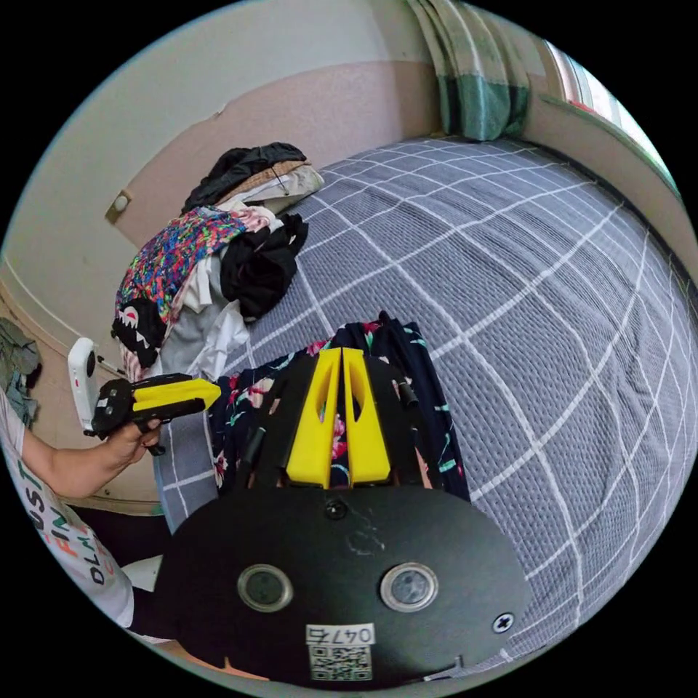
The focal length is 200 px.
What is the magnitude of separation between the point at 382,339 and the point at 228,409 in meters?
0.274

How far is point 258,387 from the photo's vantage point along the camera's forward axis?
30.2 centimetres

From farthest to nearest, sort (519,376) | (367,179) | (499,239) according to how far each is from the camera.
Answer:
(367,179) > (499,239) > (519,376)

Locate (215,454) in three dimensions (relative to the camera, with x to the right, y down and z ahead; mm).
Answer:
(-238, 175, 284)

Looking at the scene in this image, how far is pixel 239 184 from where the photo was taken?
1.488 ft

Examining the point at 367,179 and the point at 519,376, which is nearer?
the point at 519,376

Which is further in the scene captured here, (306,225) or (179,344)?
(306,225)

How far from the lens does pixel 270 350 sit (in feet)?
1.110

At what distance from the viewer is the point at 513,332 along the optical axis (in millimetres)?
229

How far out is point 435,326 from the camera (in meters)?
0.266

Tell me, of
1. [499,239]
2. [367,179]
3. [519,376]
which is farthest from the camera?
[367,179]

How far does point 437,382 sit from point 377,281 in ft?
0.625

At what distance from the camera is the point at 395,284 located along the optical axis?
314mm

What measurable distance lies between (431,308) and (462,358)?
0.279 ft

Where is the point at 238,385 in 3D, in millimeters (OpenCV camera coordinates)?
(-197, 55, 320)

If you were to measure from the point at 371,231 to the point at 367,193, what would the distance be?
0.214m

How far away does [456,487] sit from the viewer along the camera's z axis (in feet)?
0.594

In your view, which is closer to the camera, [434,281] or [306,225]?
[434,281]

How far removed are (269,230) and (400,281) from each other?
0.340 meters

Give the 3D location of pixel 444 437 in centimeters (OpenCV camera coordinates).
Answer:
(10.4, 9.4, 20.6)

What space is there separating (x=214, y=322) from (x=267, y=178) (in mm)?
497

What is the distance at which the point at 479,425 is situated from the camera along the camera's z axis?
20.5cm

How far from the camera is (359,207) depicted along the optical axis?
0.447 metres
